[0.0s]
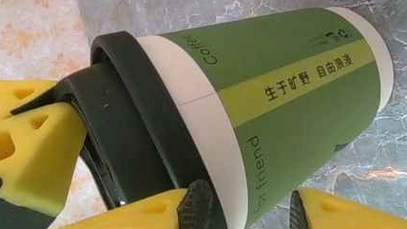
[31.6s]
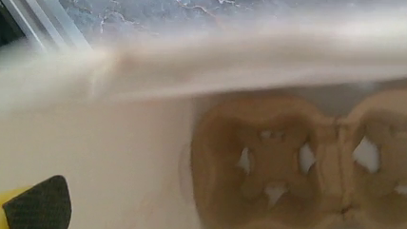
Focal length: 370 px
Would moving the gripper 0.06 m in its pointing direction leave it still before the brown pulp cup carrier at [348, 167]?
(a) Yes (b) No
(a) Yes
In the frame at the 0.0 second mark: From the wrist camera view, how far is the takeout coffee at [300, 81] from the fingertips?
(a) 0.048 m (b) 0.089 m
(a) 0.048 m
